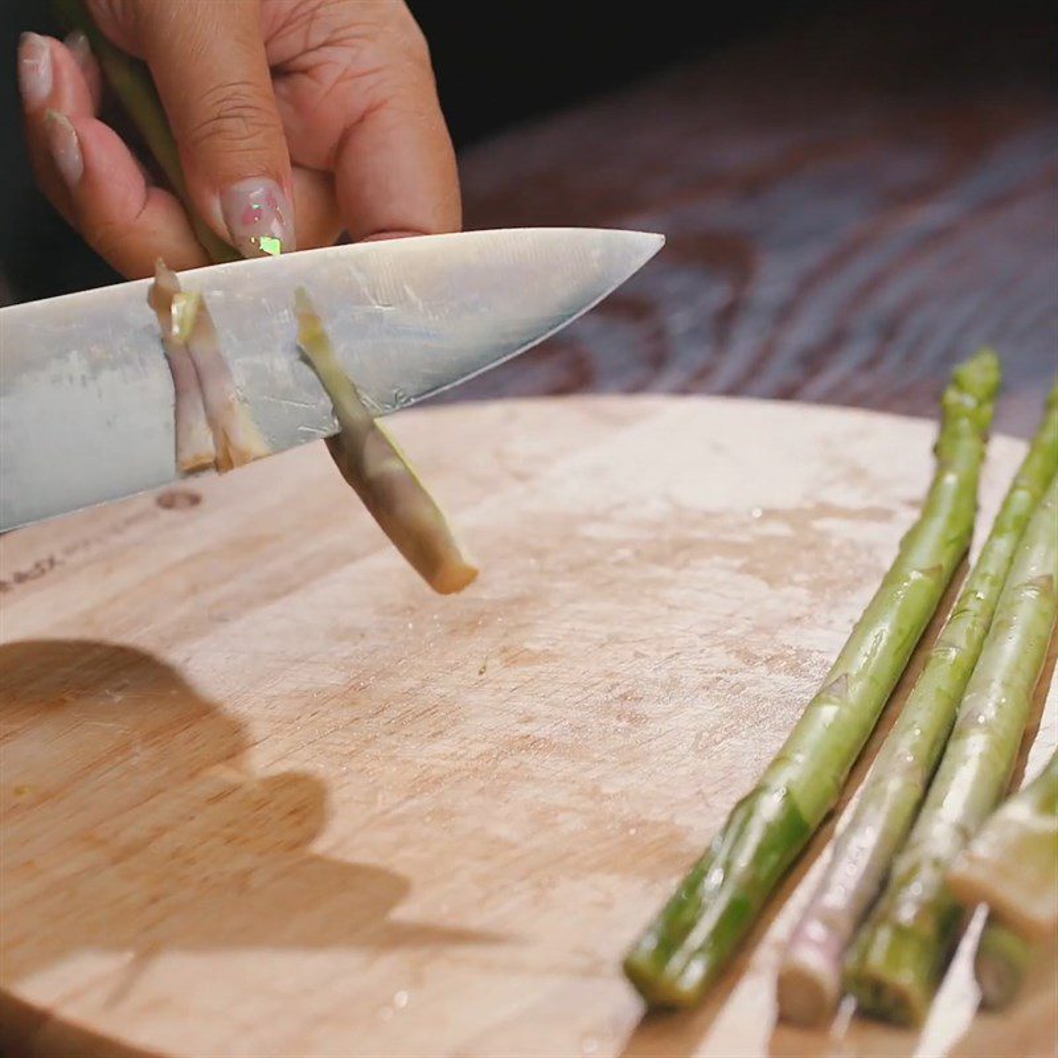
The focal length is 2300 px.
Of the cut asparagus end at (382, 467) and point (648, 414), which lies nearer to the camera?
the cut asparagus end at (382, 467)
Of point (304, 483) and the asparagus spear at (825, 721), which lies nearer to the camera?
the asparagus spear at (825, 721)
Compute the depth of point (347, 415) in camera coordinates.
approximately 509mm
What is the distance between the asparagus spear at (825, 721) and the cut asparagus end at (382, 467), measured point to point?
approximately 113mm
Estimate depth: point (251, 368).
approximately 504mm
